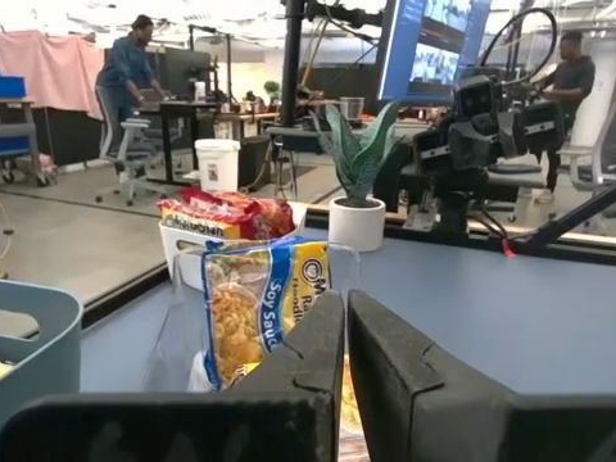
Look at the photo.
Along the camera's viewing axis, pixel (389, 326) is 8.2 cm out.
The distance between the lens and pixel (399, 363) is 6.6 cm.
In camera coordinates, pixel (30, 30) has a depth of 447.4 cm.
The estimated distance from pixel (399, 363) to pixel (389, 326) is 1.5 cm.
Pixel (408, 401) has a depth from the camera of 6.0 cm.
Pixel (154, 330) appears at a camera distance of 45.0 cm.
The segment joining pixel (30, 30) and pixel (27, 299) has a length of 551.9 cm.
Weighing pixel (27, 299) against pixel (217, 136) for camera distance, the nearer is pixel (27, 299).
